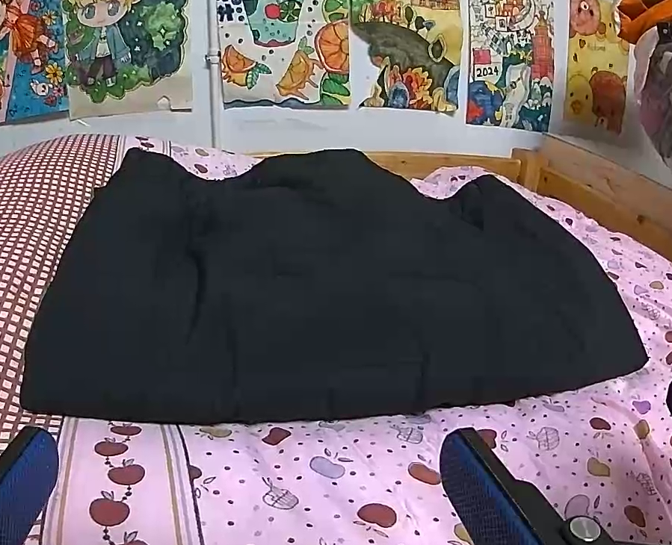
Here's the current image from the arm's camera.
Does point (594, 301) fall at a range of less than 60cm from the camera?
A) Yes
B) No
A
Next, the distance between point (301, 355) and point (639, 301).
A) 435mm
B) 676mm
A
